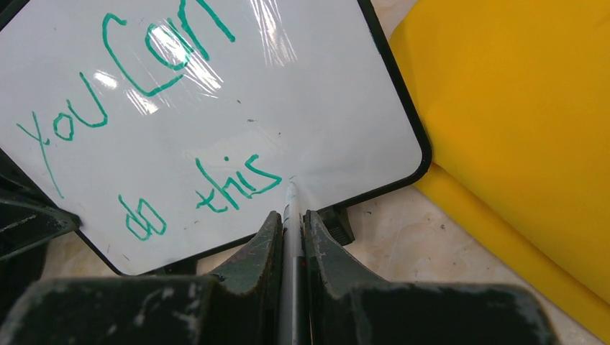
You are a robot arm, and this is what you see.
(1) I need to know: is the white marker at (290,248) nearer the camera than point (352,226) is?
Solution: Yes.
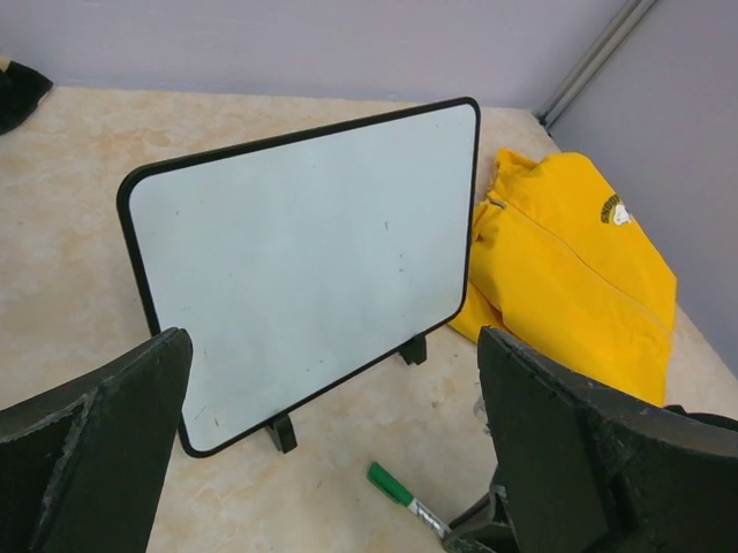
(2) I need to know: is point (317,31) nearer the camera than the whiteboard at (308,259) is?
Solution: No.
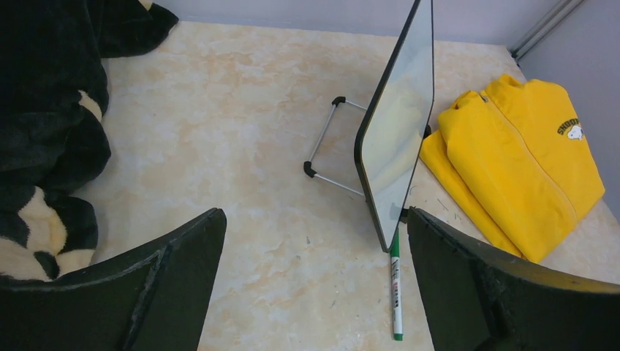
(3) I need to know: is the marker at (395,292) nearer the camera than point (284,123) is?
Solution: Yes.
